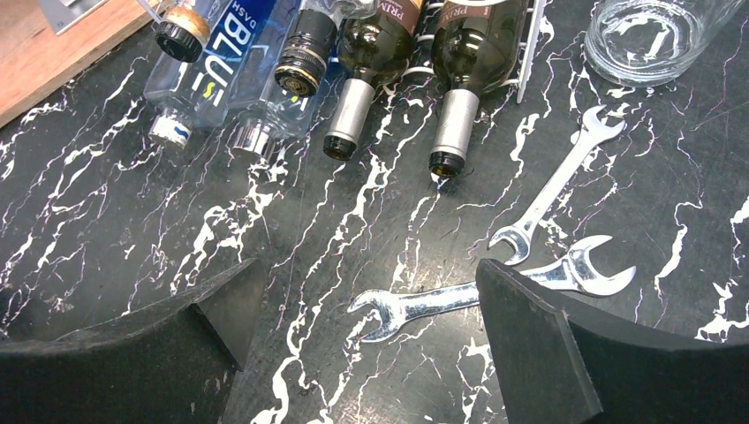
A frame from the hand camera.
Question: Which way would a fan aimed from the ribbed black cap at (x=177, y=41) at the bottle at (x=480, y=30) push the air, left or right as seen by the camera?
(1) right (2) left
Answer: 1

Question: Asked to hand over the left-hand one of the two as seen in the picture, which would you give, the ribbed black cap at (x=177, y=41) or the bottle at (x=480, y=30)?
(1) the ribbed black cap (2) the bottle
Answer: 1

